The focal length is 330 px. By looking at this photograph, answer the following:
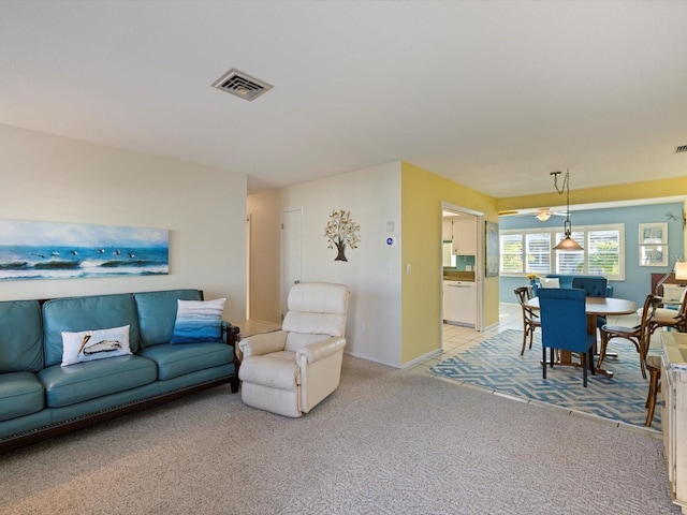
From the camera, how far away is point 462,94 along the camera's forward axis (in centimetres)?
241

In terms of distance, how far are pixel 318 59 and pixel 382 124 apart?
110cm

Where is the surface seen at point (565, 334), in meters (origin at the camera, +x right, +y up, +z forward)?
(2.38, -0.82, 3.53)

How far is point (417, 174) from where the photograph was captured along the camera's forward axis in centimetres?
434

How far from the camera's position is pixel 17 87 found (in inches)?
90.3

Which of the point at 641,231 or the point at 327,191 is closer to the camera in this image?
the point at 327,191

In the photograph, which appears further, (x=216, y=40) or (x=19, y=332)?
(x=19, y=332)

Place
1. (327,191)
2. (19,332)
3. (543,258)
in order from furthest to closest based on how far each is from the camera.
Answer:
(543,258) > (327,191) > (19,332)

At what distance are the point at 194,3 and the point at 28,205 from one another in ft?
8.84

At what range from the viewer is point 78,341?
106 inches

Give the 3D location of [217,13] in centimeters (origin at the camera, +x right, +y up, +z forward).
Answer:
(-62, 120, 162)

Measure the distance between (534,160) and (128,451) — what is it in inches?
195

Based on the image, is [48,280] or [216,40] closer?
[216,40]

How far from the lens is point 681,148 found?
3600 millimetres

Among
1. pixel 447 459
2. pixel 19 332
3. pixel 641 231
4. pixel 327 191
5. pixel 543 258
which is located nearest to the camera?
pixel 447 459

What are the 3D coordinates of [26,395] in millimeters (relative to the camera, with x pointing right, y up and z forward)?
(-2114, -919, 2193)

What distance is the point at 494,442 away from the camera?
2438 mm

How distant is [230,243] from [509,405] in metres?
3.71

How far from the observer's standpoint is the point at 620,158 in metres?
3.94

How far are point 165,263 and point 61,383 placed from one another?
1697mm

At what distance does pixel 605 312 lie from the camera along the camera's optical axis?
3576 millimetres

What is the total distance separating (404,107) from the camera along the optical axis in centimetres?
263

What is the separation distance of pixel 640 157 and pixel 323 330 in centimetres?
423
